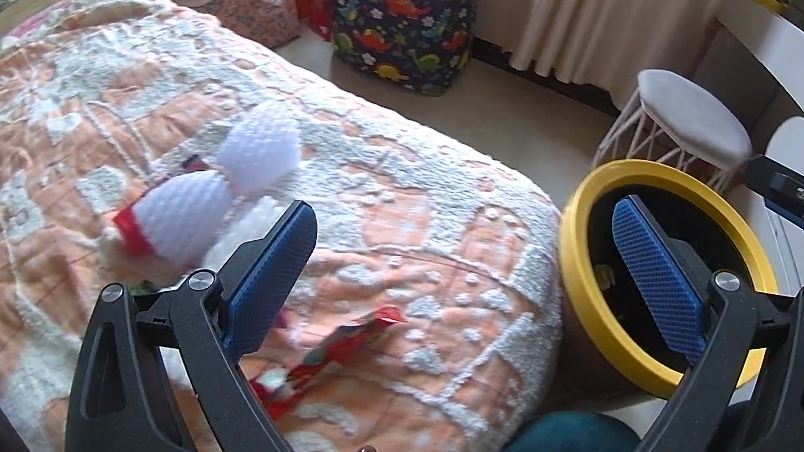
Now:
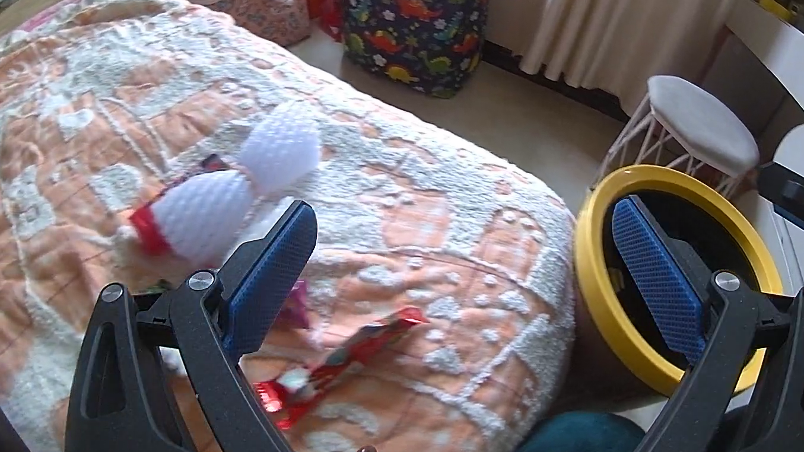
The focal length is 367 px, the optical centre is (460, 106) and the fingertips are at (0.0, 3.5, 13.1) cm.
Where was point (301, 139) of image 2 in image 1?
[279, 138]
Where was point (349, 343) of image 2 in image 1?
[326, 343]
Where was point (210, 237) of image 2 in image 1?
[189, 237]
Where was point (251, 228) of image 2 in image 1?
[232, 227]
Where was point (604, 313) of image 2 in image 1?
[589, 312]
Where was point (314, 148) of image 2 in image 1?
[294, 147]
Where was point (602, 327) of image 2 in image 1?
[587, 326]
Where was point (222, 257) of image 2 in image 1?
[206, 257]
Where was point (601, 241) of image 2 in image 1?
[586, 238]
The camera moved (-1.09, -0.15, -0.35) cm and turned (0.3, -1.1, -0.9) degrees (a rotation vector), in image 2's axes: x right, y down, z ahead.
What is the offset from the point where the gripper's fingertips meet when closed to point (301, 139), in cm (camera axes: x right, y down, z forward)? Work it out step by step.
In image 1: (279, 138)
Lens distortion: too large to triangulate
Depth ≈ 25.0 cm
Right of the camera ≈ -11.6 cm
Down from the camera ≈ 2.4 cm
From the fingertips = (right, down, depth) − fingertips = (-11.6, 2.4, 25.0) − (0.0, 3.5, 13.1) = (-11.6, -1.1, 11.9) cm
Between the fingers? no
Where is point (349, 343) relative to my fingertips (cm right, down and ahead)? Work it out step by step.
In image 1: (326, 343)
Lens distortion: too large to triangulate
Depth ≈ 15.8 cm
Right of the camera ≈ -5.9 cm
Down from the camera ≈ 12.6 cm
From the fingertips = (right, down, depth) − fingertips = (-5.9, 12.6, 15.8) − (0.0, 3.5, 13.1) = (-5.9, 9.1, 2.7) cm
Between the fingers? no
